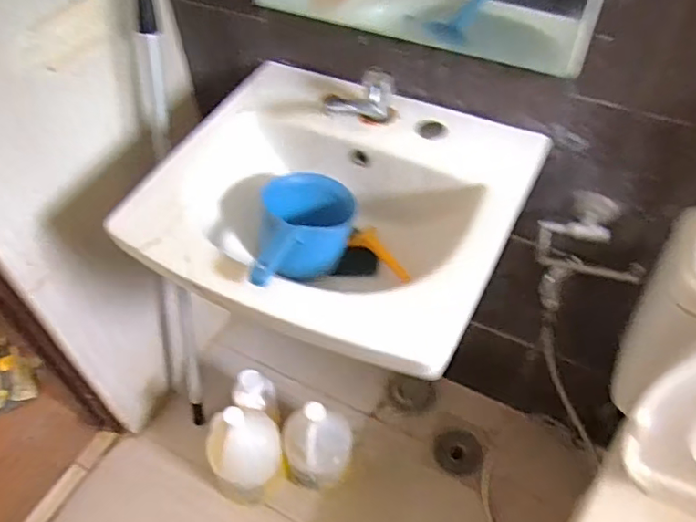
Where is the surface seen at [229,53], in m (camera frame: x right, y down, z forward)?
(-0.232, -0.406, 1.089)

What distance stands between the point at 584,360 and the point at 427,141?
0.577 metres

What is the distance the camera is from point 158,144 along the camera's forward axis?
3.234ft

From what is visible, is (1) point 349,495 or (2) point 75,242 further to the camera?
(1) point 349,495

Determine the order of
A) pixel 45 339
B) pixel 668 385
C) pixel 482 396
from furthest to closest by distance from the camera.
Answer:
pixel 482 396 → pixel 45 339 → pixel 668 385

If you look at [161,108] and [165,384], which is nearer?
[161,108]

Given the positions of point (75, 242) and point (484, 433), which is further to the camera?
point (484, 433)

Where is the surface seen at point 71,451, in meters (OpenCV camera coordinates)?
(-0.666, 0.458, 1.342)

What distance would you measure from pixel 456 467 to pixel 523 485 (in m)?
0.158

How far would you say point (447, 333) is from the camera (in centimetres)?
66.9

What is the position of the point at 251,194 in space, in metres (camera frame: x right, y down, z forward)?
(-0.150, -0.103, 0.866)

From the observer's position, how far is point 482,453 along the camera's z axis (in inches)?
53.46

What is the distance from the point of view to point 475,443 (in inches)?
53.95

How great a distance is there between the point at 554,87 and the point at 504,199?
0.170 m

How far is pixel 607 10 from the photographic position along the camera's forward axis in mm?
663

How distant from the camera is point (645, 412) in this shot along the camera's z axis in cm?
77.9

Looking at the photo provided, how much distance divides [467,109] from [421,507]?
2.942 feet

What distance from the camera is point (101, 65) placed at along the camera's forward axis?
2.979ft

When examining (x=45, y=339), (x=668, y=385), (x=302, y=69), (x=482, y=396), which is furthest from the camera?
(x=482, y=396)

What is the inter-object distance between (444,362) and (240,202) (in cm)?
40.7

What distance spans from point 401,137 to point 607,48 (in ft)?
0.965

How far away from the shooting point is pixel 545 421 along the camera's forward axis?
133.5 cm

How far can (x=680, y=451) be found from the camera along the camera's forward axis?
0.793 m
